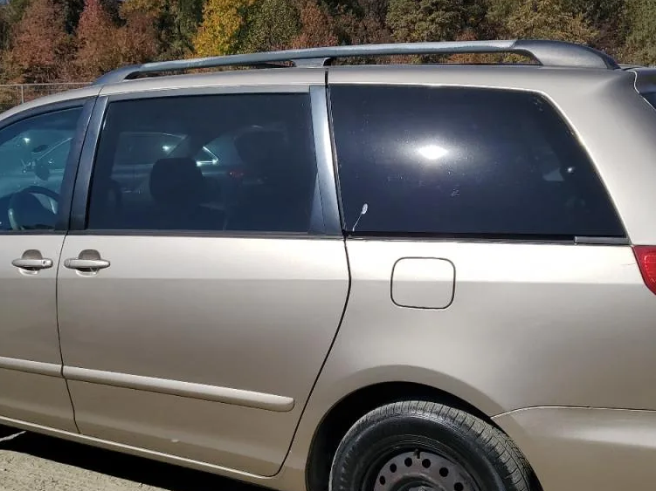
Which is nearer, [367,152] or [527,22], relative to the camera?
[367,152]

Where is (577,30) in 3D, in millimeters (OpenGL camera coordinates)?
(12831, 11000, -48545)

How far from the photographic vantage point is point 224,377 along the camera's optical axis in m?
3.28

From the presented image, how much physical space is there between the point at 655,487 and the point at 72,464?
9.42 ft

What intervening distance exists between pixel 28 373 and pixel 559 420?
2275 mm

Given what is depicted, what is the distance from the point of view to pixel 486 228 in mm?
2851

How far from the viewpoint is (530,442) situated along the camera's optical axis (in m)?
2.71

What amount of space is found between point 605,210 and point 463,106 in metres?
0.59

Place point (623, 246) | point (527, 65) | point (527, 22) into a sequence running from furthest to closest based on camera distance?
point (527, 22) → point (527, 65) → point (623, 246)

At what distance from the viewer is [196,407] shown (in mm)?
3392

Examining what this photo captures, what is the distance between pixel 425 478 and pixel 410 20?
50910 mm

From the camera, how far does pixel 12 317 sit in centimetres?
385

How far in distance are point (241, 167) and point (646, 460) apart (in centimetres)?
174

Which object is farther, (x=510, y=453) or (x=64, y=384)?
(x=64, y=384)

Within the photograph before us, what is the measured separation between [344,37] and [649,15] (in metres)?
16.9

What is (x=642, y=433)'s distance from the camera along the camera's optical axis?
2576mm

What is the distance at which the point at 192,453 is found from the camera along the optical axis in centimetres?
351

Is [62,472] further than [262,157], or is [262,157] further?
[62,472]

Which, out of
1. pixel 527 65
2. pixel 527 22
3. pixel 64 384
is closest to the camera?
pixel 527 65

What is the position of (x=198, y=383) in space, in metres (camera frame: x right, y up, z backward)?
(-0.47, -0.50, -3.35)

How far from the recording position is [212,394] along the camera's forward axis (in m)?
3.33

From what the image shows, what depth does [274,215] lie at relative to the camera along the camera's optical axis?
3284 millimetres

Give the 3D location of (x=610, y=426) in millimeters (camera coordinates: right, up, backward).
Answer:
(801, -514, -2612)
